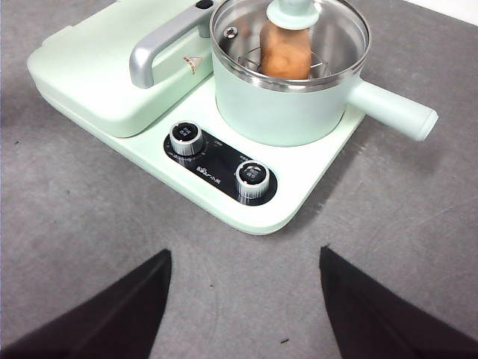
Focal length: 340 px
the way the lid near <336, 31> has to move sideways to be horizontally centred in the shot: left.
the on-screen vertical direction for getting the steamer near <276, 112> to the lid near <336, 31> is up
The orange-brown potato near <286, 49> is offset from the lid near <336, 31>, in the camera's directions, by 6 centimetres left, 3 centimetres down and 3 centimetres back.
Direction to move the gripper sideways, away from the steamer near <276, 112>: left.
